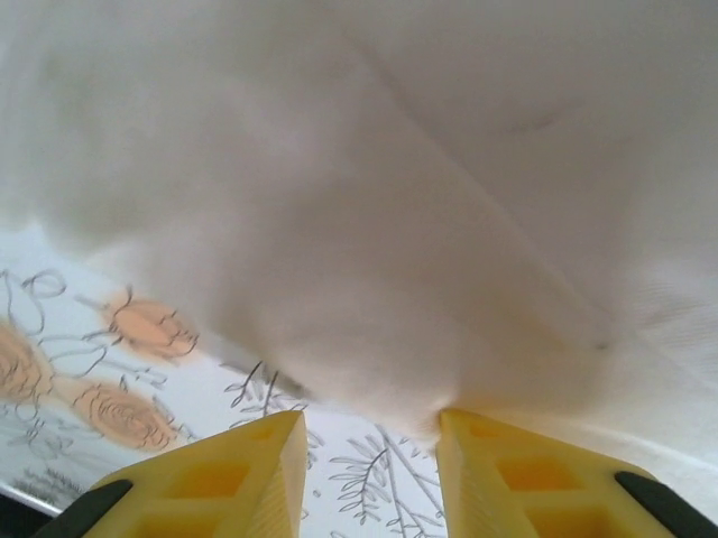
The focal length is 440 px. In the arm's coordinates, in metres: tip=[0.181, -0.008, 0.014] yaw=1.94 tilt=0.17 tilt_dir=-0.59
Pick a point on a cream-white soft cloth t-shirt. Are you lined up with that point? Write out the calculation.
Cream-white soft cloth t-shirt: pixel (438, 204)
Spot straight below the gripper: (374, 408)
Offset right in the image ≈ 0.011 m
Offset up in the image ≈ 0.050 m
Image right, in the arm's axes = (cos(yaw), sin(yaw)) = (cos(1.94), sin(1.94)) = (-0.361, 0.933)
Image up, in the arm's axes = (-sin(yaw), cos(yaw)) = (-0.933, -0.361)
Move = offset right × image right + offset up × image up = 0.011 × (-0.361, 0.933) + 0.050 × (-0.933, -0.361) = (-0.051, -0.008) m
Goal = tip + move = (0.181, -0.008) + (-0.051, -0.008) = (0.130, -0.016) m
Distance to move = √((-0.051)² + (-0.008)²) = 0.052 m
Lined up (within 0.02 m)? 0.052 ≥ 0.02, so no
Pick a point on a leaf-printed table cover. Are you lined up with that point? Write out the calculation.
Leaf-printed table cover: pixel (110, 383)
Spot straight below the gripper: (374, 408)
Offset right in the image ≈ -0.068 m
Offset up in the image ≈ -0.003 m
Image right, in the arm's axes = (cos(yaw), sin(yaw)) = (cos(1.94), sin(1.94)) = (-0.361, 0.933)
Image up, in the arm's axes = (-sin(yaw), cos(yaw)) = (-0.933, -0.361)
Move = offset right × image right + offset up × image up = -0.068 × (-0.361, 0.933) + (-0.003) × (-0.933, -0.361) = (0.027, -0.062) m
Goal = tip + move = (0.181, -0.008) + (0.027, -0.062) = (0.208, -0.070) m
Distance to move = √(0.027² + (-0.062)²) = 0.068 m
Lined up (within 0.02 m)? 0.068 ≥ 0.02, so no
